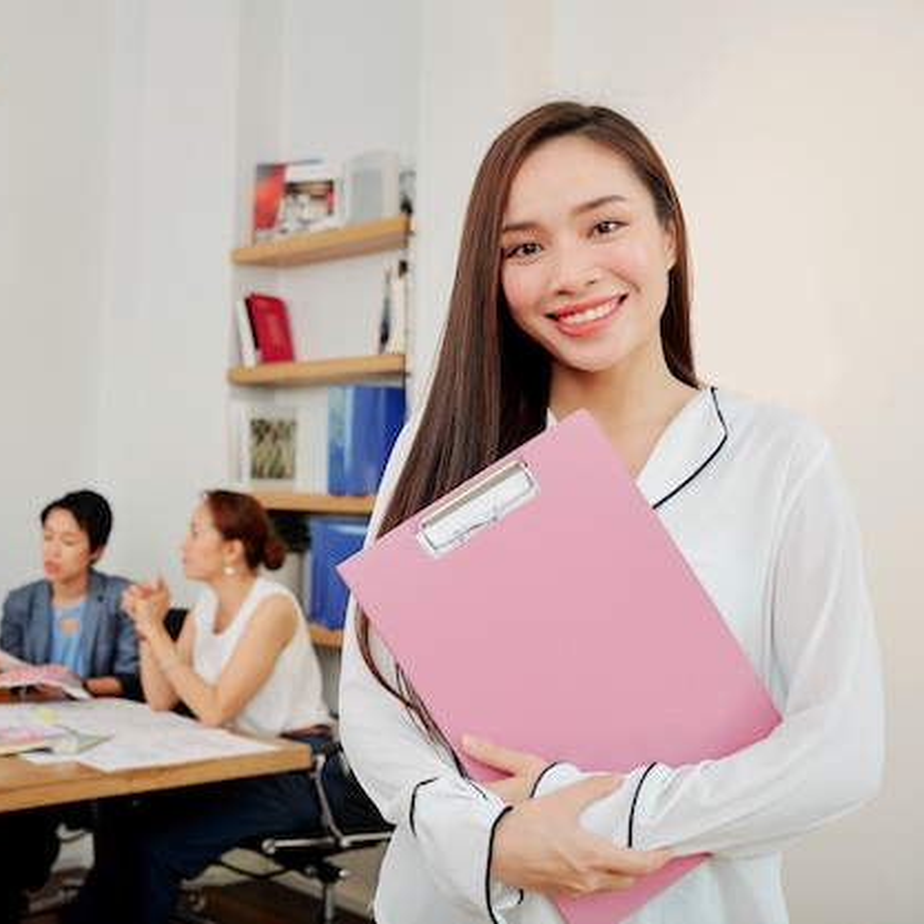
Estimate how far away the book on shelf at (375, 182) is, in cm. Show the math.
Edges: (371, 151), (371, 220)
True span: about 23.1 cm
Apparent span = 220 - 151 = 69 px
Focal length: about 1210 px
Distance from the camera = focal length * true span / apparent span = 1210 * 23.1 / 69 = 405.1 cm
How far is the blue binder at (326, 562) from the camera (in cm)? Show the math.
Edges: (338, 518), (335, 629)
True span: about 37.0 cm
Apparent span = sqrt((338 - 335)^2 + (629 - 518)^2) = 111 px
Distance from the camera = focal length * true span / apparent span = 1210 * 37.0 / 111 = 403.3 cm
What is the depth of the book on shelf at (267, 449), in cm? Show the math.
Edges: (262, 403), (262, 485)
True span: about 29.9 cm
Apparent span = 485 - 403 = 82 px
Distance from the camera = focal length * true span / apparent span = 1210 * 29.9 / 82 = 441.2 cm
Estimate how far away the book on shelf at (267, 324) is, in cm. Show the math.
Edges: (264, 293), (276, 363)
True span: about 26.4 cm
Apparent span = sqrt((276 - 264)^2 + (363 - 293)^2) = 71 px
Distance from the camera = focal length * true span / apparent span = 1210 * 26.4 / 71 = 449.9 cm
